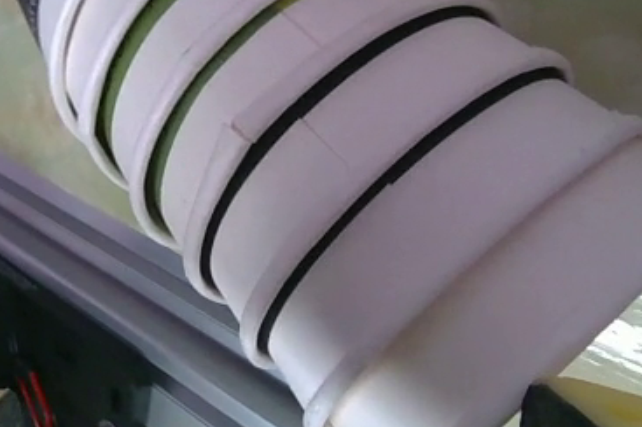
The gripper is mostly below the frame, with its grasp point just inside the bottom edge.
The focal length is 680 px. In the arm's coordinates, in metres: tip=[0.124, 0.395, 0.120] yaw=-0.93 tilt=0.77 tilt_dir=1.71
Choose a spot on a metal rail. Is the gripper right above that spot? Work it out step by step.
Metal rail: pixel (221, 412)
Where the gripper would land: (321, 388)
Error right in the picture: about -0.115 m
Error up in the picture: about -0.076 m
Picture right, in the arm's axes = (cos(yaw), sin(yaw)) = (cos(-0.93), sin(-0.93)) = (0.598, -0.802)
Picture up, in the arm's axes = (-sin(yaw), cos(yaw)) = (0.802, 0.598)
Move = error right * picture right + error up * picture up = -0.115 * (0.598, -0.802) + (-0.076) * (0.802, 0.598) = (-0.130, 0.047) m
Goal = tip + move = (0.124, 0.395) + (-0.130, 0.047) = (-0.006, 0.442) m
Length of the move = sqrt((-0.130)^2 + 0.047^2) = 0.138 m
Lined up (within 0.02 m)? 0.138 >= 0.02, so no
